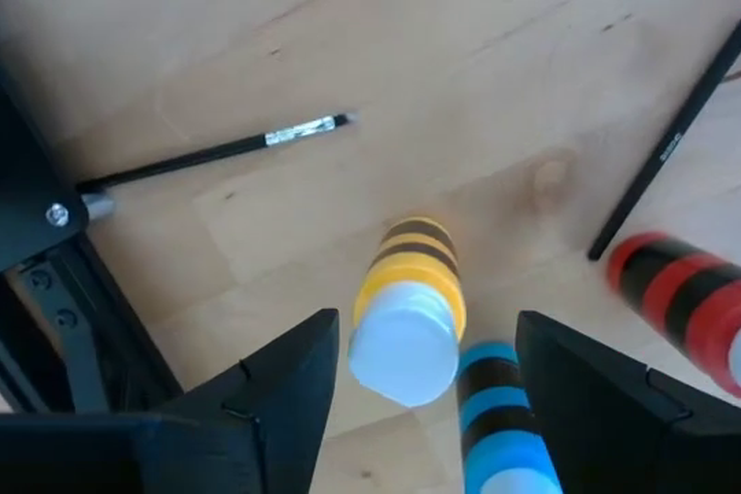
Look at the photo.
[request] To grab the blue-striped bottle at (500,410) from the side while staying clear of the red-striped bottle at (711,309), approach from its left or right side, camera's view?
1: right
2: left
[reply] 2
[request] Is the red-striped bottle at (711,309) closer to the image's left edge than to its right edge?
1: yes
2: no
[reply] 2
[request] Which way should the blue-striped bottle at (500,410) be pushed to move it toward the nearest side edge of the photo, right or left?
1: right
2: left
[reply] 1
